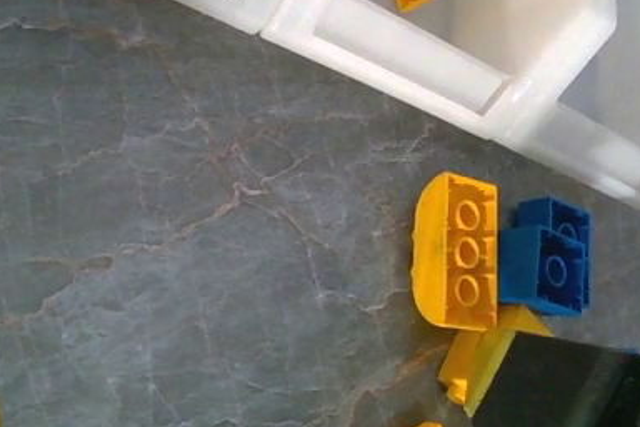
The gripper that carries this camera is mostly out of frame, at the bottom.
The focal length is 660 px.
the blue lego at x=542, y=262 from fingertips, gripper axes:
3.8 in right, 3.4 in down, 6.5 in forward.
